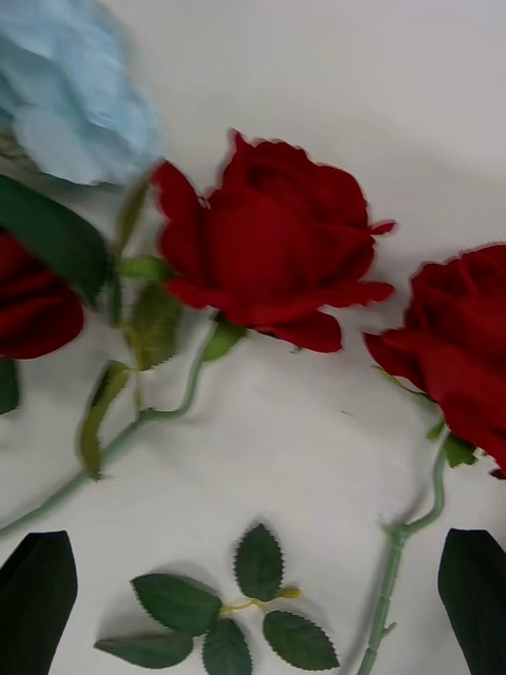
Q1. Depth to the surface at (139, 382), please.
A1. 21.8cm

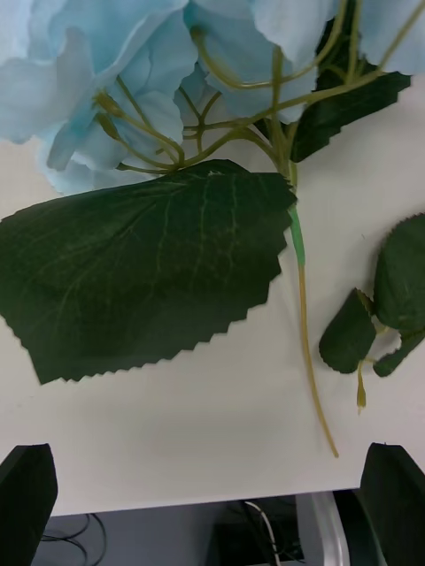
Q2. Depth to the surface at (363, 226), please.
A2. 17.2cm

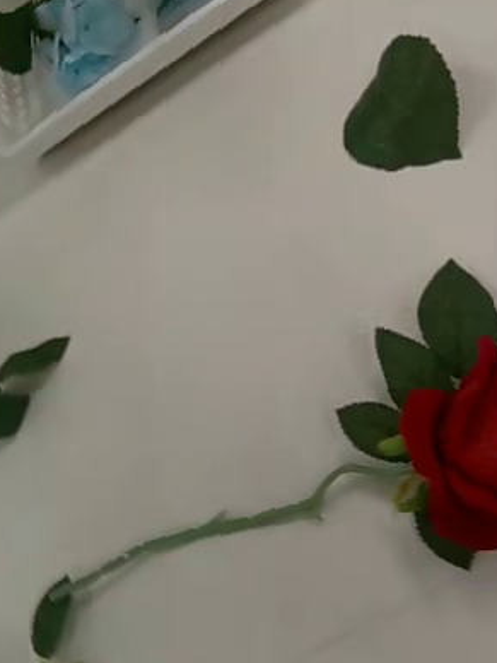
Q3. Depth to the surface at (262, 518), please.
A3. 37.0cm

